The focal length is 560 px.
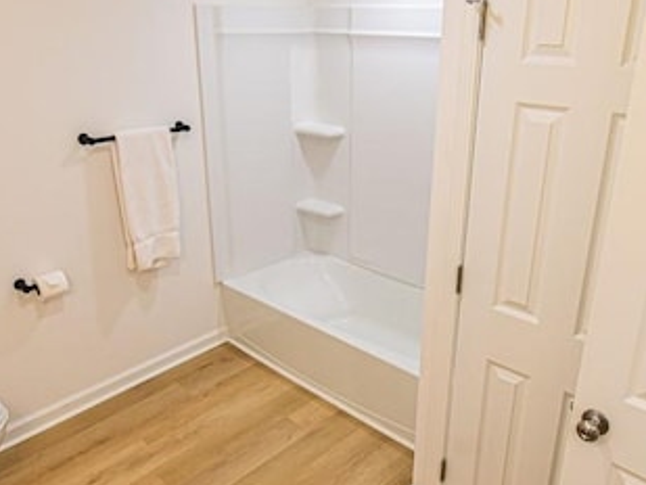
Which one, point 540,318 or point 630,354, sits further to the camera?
point 540,318

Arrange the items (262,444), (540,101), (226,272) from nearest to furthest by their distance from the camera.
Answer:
(540,101) → (262,444) → (226,272)

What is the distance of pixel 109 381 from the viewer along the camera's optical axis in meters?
2.84

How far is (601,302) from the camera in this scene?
4.11 feet

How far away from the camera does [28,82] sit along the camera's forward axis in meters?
2.26

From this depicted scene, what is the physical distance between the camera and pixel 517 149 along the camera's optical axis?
61.1 inches

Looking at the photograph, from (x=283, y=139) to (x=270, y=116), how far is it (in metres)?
0.17

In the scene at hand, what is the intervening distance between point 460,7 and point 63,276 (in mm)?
1932

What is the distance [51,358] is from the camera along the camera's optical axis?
2.62m

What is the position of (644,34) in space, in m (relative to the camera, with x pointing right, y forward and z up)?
(0.63, 1.08, 0.41)

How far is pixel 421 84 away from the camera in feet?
9.25

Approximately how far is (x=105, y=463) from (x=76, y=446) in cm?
20

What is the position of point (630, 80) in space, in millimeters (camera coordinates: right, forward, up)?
(741, 1323, 389)

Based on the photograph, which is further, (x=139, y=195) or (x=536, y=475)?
(x=139, y=195)

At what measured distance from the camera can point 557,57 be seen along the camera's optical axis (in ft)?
4.69

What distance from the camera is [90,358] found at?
2.75m

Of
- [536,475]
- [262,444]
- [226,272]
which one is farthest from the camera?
[226,272]

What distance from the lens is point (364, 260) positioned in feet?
11.1

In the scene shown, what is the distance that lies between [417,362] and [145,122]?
168cm

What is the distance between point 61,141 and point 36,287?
630mm

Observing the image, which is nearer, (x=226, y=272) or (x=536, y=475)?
(x=536, y=475)

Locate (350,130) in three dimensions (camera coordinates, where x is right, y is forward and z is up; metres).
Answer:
(0.16, 3.22, 0.64)

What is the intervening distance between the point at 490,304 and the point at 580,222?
39 cm
